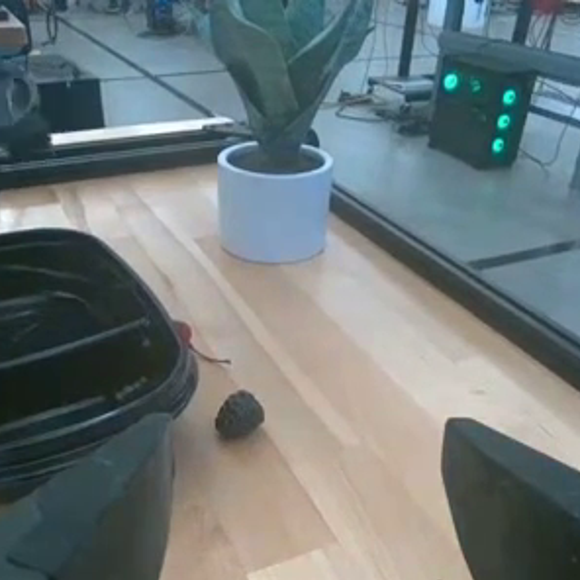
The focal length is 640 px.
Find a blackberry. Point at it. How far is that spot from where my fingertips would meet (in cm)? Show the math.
Where the fingertips would meet: at (308, 458), depth ≈ 10.9 cm
Blackberry: at (241, 414), depth ≈ 34.9 cm
Forward = object depth - fingertip depth = 34.9 - 10.9 = 24.0 cm
Right of the fingertips ≈ -1.3 cm
Down from the fingertips ≈ 1.7 cm
Straight-line distance = sqrt(forward^2 + right^2 + down^2) = sqrt(24.0^2 + (-1.3)^2 + 1.7^2) = 24.1 cm
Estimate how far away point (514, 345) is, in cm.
43.9
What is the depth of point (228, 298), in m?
0.486
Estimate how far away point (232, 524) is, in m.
0.305
